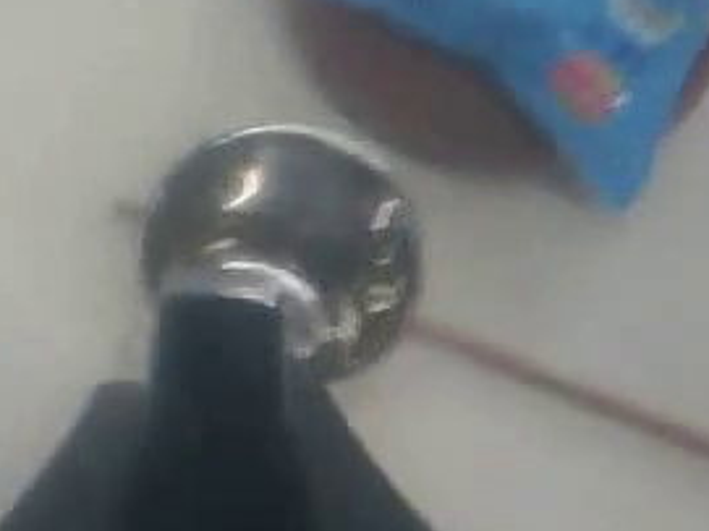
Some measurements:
> Give me the depth of the point at [139, 333].
A. 4.2 centimeters
B. 36.1 centimeters
C. 17.6 centimeters
D. 8.6 centimeters
B. 36.1 centimeters
> For this image, determine the depth of the point at [95, 147].
A. 16.0 centimeters
B. 58.8 centimeters
C. 24.7 centimeters
D. 38.1 centimeters
D. 38.1 centimeters
> Say how far the point at [64, 330] is from the point at [139, 333].
2.1 centimeters
